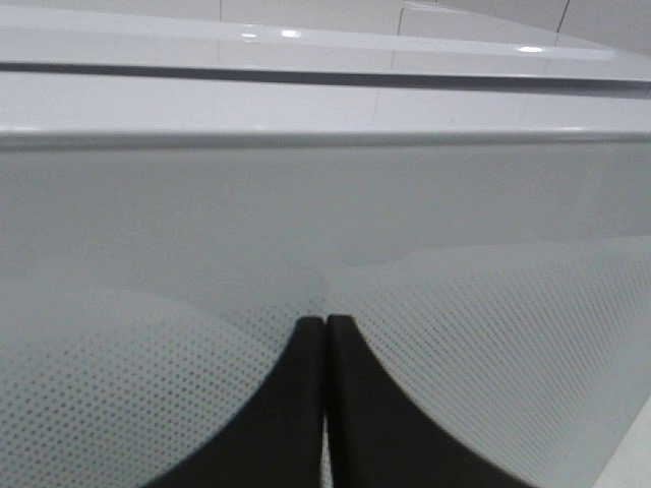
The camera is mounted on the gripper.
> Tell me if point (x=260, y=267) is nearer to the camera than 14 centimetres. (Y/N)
Y.
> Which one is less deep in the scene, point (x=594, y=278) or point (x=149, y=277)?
Point (x=149, y=277).
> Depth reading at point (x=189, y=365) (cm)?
~11.4 centimetres.
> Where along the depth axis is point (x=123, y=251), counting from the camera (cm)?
~9.9 centimetres.
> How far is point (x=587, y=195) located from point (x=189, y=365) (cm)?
~11.0 centimetres.
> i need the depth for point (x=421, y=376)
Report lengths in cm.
~14.3 centimetres.
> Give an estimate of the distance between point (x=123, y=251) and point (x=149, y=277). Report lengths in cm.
~0.8 centimetres.
